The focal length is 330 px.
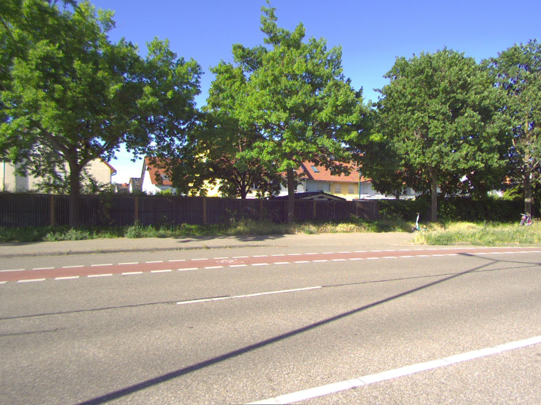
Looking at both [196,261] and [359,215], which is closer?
[196,261]

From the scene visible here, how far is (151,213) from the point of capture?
19.3 metres

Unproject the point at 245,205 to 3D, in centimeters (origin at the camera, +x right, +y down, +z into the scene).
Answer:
(-168, 20, 2216)

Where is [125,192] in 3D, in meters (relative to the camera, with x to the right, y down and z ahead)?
(-8.51, -0.58, 19.47)

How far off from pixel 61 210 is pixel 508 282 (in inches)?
741

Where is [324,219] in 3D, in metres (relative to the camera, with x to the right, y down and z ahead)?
(3.65, 1.11, 22.56)

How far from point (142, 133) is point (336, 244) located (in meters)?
9.55

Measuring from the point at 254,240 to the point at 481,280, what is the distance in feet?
32.0

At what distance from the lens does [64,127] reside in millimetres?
12381

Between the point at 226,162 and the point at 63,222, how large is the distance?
1403 centimetres

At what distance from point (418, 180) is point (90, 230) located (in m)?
31.3

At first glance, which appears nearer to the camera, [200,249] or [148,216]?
[200,249]

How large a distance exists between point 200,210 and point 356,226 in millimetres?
10016

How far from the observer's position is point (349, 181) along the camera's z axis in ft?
171

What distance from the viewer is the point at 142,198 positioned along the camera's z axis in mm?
19012

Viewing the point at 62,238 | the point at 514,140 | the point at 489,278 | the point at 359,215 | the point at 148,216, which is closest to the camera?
the point at 489,278

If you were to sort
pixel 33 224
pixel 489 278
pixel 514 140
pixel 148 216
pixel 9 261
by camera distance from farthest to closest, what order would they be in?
pixel 514 140, pixel 148 216, pixel 33 224, pixel 9 261, pixel 489 278

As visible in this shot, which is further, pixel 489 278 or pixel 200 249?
pixel 200 249

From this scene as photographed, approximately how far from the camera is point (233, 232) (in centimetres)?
1826

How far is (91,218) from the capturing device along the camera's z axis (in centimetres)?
1779

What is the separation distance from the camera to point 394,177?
3365 centimetres

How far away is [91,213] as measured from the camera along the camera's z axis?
17798 millimetres

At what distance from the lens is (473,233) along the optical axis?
17.0m
